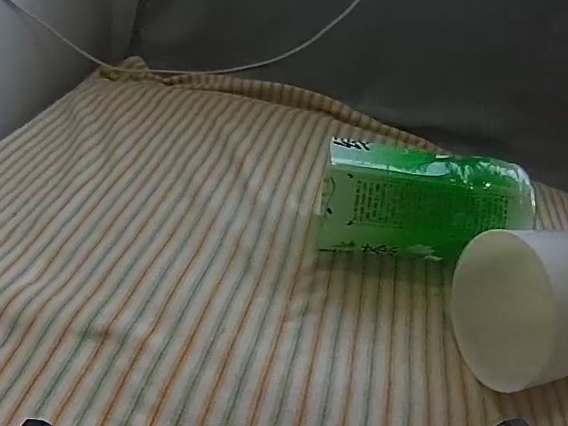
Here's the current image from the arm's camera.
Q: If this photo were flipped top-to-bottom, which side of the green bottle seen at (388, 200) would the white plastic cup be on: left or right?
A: right
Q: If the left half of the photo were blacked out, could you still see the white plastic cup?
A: yes
